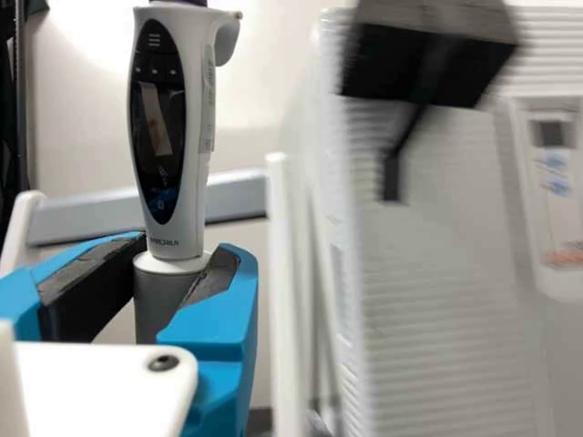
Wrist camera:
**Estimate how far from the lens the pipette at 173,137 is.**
4.6 inches.

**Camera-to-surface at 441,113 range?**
11.6 inches.

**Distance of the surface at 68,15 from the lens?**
46.4 inches.

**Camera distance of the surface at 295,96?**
16.5 inches.

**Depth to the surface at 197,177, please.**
4.8 inches.

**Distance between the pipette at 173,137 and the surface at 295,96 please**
12.7 inches.

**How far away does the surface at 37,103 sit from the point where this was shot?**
45.9 inches.

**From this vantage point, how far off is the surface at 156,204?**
4.9 inches.

